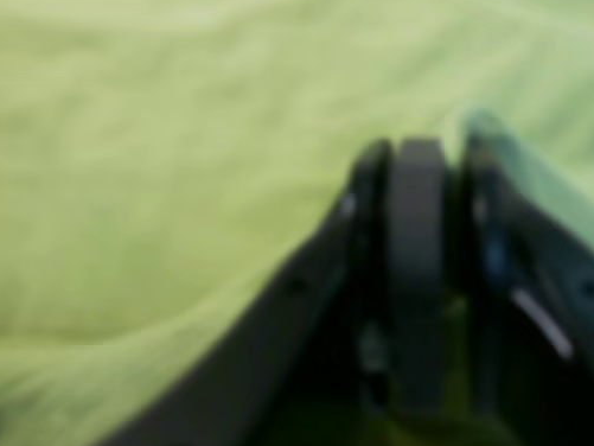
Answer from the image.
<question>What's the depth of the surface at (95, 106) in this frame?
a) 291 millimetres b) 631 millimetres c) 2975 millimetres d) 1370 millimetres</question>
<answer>a</answer>
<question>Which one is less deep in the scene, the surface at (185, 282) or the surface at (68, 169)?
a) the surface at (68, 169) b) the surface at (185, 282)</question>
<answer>b</answer>
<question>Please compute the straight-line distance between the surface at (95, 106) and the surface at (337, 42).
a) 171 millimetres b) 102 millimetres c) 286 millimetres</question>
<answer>b</answer>
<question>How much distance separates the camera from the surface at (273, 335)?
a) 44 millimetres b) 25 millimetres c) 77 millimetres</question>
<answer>c</answer>
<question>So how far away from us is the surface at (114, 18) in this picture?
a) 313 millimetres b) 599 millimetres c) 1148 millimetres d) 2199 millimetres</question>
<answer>a</answer>
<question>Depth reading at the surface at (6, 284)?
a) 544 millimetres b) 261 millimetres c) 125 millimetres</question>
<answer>b</answer>
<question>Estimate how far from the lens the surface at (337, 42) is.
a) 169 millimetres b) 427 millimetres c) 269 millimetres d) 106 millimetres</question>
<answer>c</answer>
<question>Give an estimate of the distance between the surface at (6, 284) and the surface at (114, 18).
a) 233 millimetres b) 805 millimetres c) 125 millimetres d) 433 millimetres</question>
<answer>c</answer>
